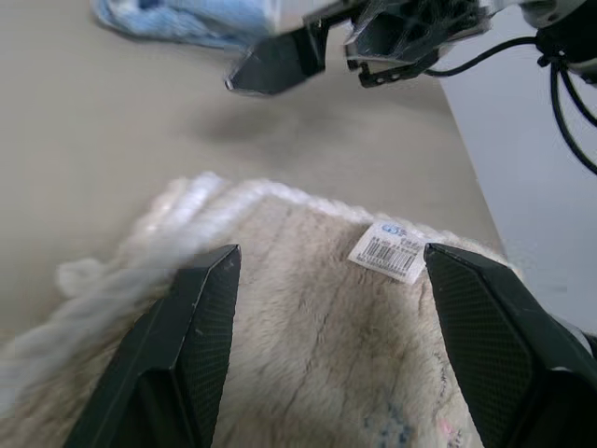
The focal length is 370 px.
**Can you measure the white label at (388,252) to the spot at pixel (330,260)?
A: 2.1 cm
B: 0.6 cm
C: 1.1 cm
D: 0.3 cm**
A

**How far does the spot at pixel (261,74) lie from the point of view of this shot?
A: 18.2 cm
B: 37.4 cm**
A

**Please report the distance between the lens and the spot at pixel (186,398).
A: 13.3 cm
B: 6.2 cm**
B

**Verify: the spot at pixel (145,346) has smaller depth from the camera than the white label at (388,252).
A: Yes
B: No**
A

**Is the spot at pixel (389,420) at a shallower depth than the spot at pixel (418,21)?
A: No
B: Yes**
B

